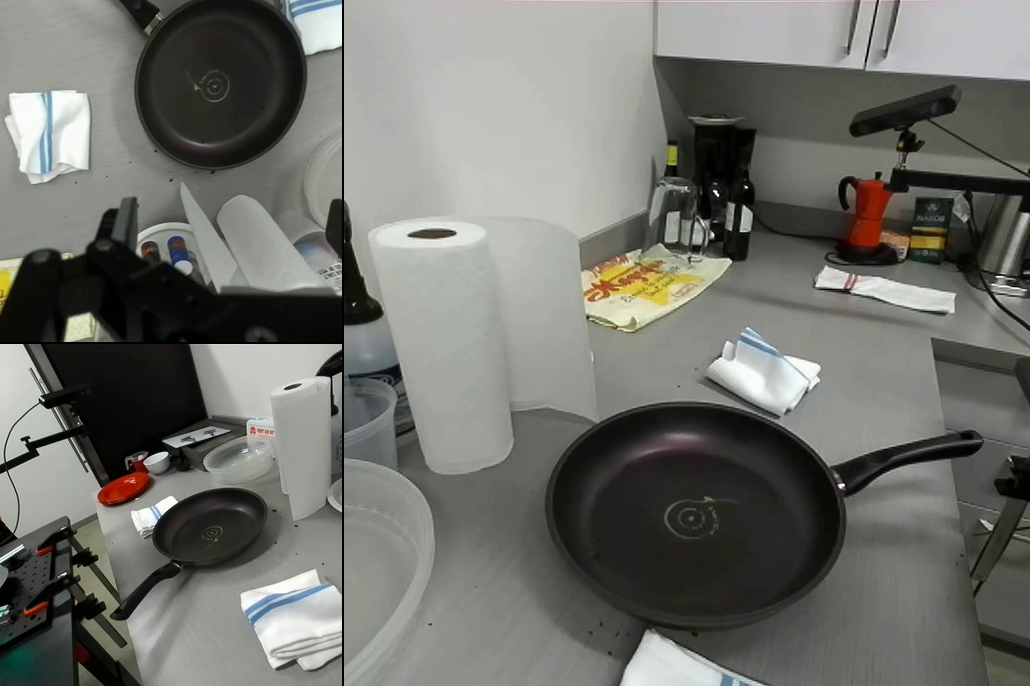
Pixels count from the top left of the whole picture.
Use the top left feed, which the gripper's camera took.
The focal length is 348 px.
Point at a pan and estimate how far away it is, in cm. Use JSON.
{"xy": [220, 85], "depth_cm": 65.6}
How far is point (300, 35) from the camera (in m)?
0.62
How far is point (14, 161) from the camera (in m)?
0.68
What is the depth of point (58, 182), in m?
0.71
